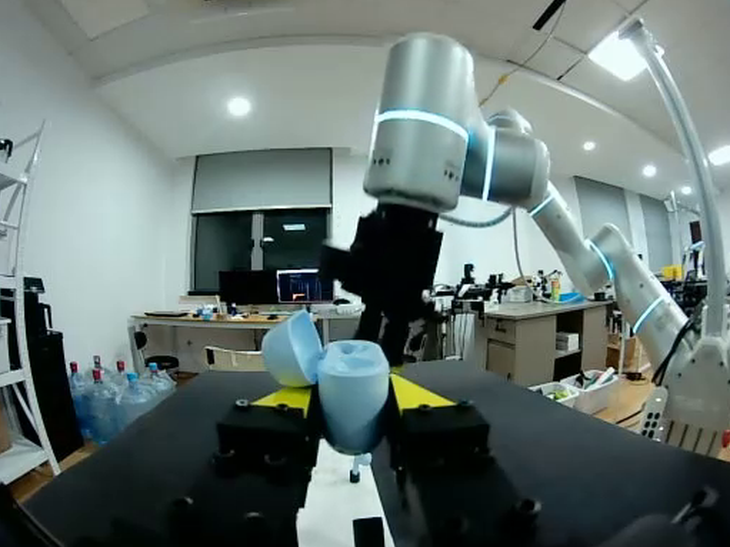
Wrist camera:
(1) I'd like to know the distance between pixel x=545, y=280 and pixel x=250, y=197. Use m.
Solution: about 3.15 meters
(2) In this picture, how far from the camera is pixel x=293, y=76, in m?
Solution: about 1.77 meters
(3) Which lies at a shorter distance from the camera: pixel x=169, y=189 or pixel x=539, y=117?
Solution: pixel x=539, y=117
(4) Taking depth into account, what's the distance between pixel x=169, y=189 and pixel x=293, y=76, in m?
Solution: about 1.98 meters
(5) Quick check: how far is pixel x=539, y=117 from pixel x=513, y=254, in m?
Solution: about 1.61 meters
(6) More than 5 meters between the camera and pixel x=250, y=197?
Solution: no
